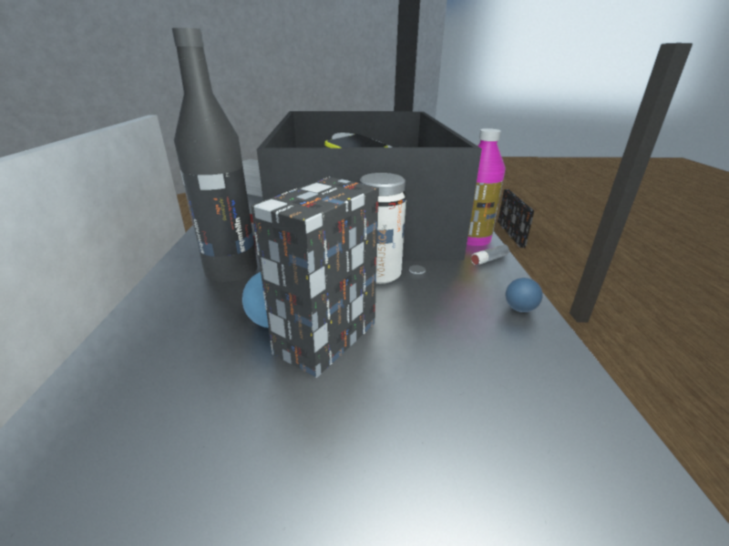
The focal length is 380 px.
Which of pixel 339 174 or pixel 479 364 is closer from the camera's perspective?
pixel 479 364

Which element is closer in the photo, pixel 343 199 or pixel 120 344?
pixel 343 199

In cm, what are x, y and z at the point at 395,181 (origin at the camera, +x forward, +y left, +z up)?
(47.3, -3.9, 11.4)

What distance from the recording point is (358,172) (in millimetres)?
519

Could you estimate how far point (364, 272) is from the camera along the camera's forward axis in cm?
39.5

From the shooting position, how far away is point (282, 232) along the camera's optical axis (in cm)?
31.4

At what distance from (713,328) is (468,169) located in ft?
7.118

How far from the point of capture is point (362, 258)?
0.383 meters

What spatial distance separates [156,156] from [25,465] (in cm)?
73.0

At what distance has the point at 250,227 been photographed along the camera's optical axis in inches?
20.85

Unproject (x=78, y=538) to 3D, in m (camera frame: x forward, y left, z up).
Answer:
(0.249, 0.187, -0.174)

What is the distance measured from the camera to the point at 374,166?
51.6 centimetres

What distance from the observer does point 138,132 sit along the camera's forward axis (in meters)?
0.790

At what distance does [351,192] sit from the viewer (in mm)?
354

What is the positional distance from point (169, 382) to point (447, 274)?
378mm

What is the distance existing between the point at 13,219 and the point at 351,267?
18.45 inches

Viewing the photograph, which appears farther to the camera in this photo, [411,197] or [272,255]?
[411,197]
